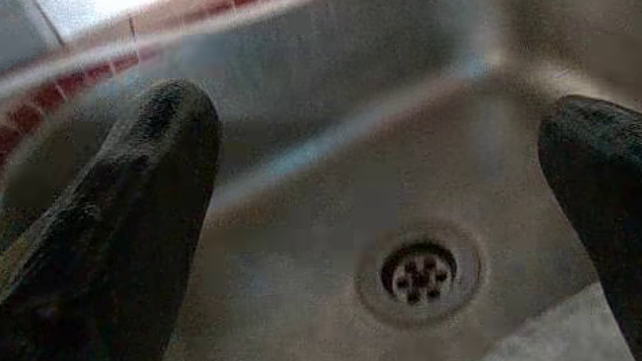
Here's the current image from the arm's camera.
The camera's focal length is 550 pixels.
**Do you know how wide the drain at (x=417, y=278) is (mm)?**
79

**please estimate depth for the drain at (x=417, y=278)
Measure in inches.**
13.9

